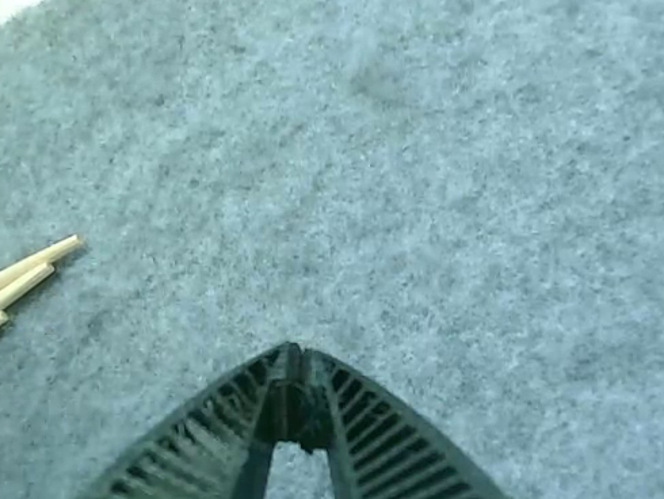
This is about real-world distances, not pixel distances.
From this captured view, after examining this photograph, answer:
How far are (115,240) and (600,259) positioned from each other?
0.479 feet

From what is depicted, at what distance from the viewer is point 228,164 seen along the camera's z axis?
198 mm

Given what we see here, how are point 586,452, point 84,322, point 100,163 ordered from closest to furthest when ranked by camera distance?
1. point 586,452
2. point 84,322
3. point 100,163

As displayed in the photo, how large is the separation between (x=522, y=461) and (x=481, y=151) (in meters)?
0.09

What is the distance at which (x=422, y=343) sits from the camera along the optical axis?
0.532ft

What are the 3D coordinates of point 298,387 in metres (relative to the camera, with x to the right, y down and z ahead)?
(-0.006, 0.025, 0.111)

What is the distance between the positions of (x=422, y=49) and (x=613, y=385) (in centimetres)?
11.5

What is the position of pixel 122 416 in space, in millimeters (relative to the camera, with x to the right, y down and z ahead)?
(-60, 48, 177)

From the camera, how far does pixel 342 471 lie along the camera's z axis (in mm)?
96

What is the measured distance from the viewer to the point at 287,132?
0.20 meters

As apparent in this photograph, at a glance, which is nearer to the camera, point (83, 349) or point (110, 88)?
point (83, 349)

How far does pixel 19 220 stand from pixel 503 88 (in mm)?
166

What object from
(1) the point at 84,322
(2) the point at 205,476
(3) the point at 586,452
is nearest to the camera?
(2) the point at 205,476

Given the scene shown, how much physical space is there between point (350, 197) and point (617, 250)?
0.245 feet

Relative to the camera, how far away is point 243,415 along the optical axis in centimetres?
10.6

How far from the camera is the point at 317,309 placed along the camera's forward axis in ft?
0.57

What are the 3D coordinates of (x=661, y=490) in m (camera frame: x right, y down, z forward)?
(0.074, 0.054, 0.137)

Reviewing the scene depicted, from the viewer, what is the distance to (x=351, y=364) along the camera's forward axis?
0.541 feet

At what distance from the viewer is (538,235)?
16.5 centimetres

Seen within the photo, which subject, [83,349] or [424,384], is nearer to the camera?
[424,384]

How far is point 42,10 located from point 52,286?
12.2 cm

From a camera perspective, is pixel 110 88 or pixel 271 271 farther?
pixel 110 88

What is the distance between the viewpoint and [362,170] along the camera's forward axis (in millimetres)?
185
